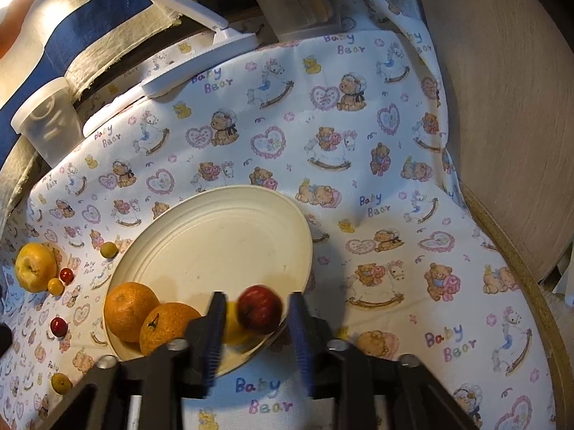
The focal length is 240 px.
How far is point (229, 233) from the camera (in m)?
0.230
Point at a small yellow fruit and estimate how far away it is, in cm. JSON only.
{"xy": [56, 287], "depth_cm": 27.3}
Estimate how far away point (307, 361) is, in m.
0.074
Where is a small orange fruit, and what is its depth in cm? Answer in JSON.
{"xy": [129, 302], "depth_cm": 16.2}
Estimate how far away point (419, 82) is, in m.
0.178
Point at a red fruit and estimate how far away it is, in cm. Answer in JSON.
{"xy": [259, 304], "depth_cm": 11.5}
